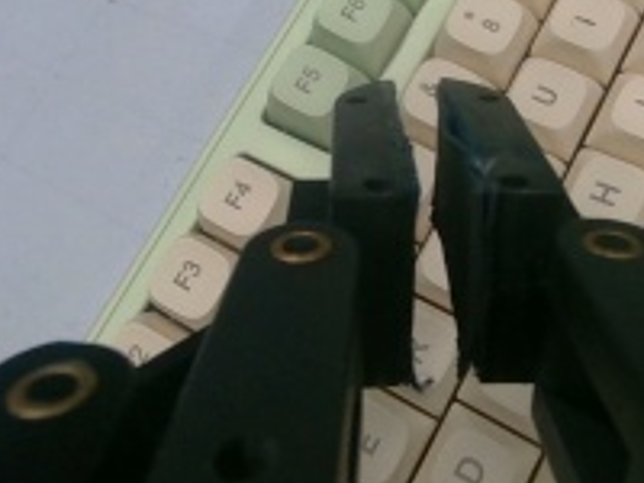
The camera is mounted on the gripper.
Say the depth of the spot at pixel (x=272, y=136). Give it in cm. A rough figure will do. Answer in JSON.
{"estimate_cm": 15}
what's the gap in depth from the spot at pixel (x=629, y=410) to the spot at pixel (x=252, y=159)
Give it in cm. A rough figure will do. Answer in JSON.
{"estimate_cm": 10}
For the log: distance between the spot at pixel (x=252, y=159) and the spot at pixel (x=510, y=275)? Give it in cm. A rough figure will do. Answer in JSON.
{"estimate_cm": 8}
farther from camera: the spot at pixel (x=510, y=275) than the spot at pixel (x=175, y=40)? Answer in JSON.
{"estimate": false}
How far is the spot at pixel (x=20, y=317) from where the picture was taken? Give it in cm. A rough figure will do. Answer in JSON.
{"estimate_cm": 20}
